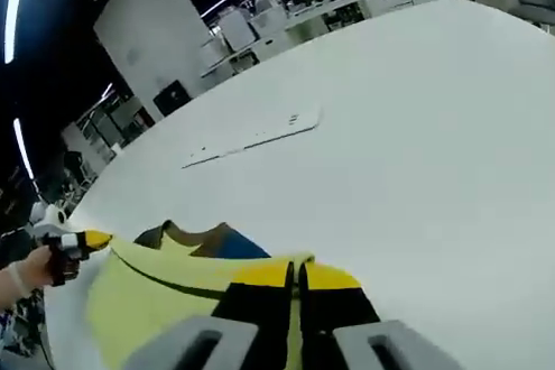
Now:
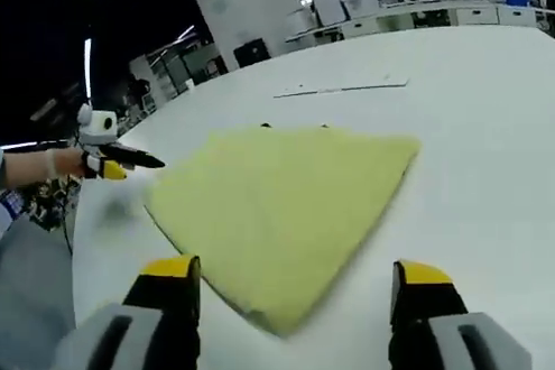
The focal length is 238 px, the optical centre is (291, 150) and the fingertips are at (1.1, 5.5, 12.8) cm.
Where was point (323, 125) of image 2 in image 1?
[222, 221]
